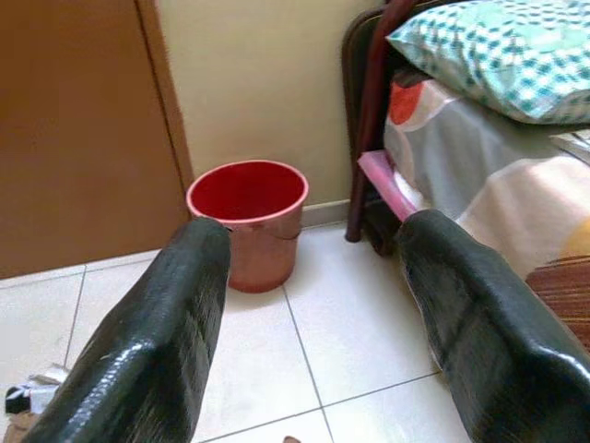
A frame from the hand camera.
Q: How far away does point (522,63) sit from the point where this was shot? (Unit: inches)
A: 20.9
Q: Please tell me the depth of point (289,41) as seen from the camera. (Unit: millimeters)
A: 874
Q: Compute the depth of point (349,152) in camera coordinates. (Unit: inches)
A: 43.5
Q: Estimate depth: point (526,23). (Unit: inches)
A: 23.2
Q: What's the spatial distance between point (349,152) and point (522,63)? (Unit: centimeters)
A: 59.6
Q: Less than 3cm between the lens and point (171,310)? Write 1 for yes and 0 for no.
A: 0
